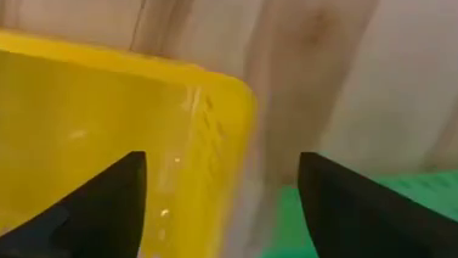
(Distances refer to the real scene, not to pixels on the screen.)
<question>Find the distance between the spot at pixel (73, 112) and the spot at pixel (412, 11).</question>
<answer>Just about 148 millimeters.</answer>
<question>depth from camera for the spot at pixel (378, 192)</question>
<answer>The depth is 83 millimeters.</answer>
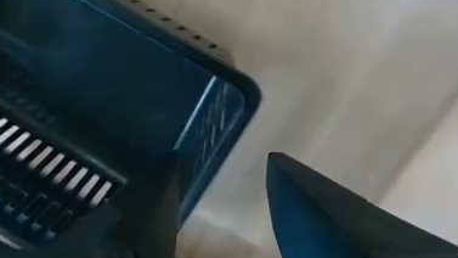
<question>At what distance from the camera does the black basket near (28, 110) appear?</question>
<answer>Around 198 millimeters.</answer>
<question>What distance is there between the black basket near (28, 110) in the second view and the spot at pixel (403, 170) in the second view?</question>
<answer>I'd say 185 millimeters.</answer>
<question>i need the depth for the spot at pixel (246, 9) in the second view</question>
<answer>Roughly 165 millimeters from the viewpoint.</answer>
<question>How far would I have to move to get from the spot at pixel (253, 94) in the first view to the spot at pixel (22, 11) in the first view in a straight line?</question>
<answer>It comes to 103 millimeters.</answer>
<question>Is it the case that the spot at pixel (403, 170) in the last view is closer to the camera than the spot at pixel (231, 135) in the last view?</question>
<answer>no</answer>
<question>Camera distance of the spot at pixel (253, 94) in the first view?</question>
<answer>Around 172 millimeters.</answer>
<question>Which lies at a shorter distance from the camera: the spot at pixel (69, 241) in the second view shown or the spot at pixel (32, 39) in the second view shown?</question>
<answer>The spot at pixel (69, 241) in the second view shown sits closer.</answer>
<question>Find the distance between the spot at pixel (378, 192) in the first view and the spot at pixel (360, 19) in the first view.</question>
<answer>They're about 99 millimeters apart.</answer>
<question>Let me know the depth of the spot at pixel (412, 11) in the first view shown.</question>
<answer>Approximately 161 millimeters.</answer>
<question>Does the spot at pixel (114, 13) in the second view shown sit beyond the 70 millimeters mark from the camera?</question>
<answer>yes</answer>
